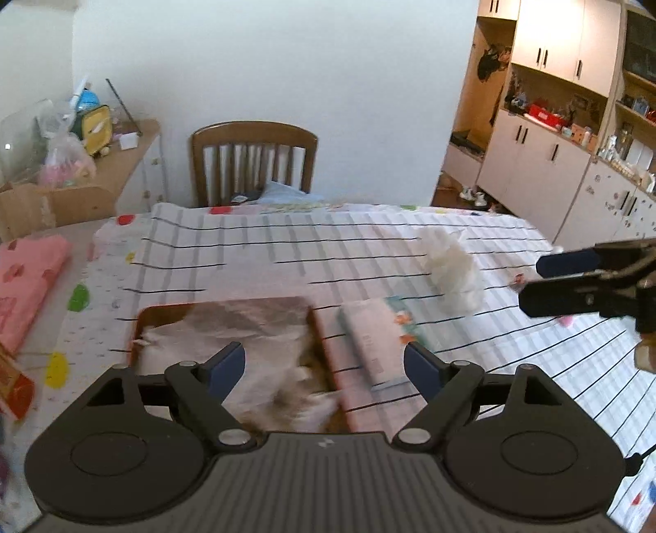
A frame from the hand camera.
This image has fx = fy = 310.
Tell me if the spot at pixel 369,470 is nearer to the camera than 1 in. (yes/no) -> no
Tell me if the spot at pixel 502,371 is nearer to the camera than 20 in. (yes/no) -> yes
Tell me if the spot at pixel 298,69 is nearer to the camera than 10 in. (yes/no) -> no
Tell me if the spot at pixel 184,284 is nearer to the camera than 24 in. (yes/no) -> yes
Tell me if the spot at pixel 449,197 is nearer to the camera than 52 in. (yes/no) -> no
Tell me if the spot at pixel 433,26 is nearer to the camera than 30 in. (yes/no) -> no
